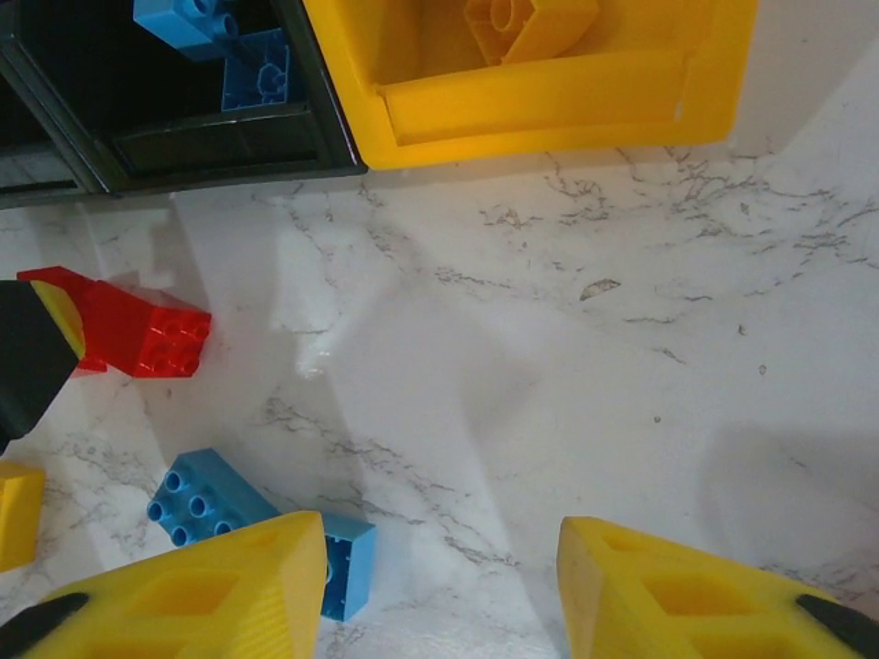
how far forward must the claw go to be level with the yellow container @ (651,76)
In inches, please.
4.0 in ahead.
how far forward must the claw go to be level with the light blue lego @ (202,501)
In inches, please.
4.1 in ahead.
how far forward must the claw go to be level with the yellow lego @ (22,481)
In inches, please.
5.6 in ahead.
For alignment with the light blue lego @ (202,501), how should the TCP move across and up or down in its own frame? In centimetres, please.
Aligning the claw with the light blue lego @ (202,501) in the tool frame takes 10.0 cm left and 8.5 cm down.
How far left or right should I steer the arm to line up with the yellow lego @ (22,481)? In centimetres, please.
Best guess: 21.2 cm left.
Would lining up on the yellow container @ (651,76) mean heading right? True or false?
true
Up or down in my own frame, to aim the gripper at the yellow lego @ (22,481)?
In the tool frame, pointing straight at the yellow lego @ (22,481) requires the gripper to move down.
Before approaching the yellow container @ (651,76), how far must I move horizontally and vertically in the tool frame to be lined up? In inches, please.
The gripper should go 2.3 in right and 2.9 in up.
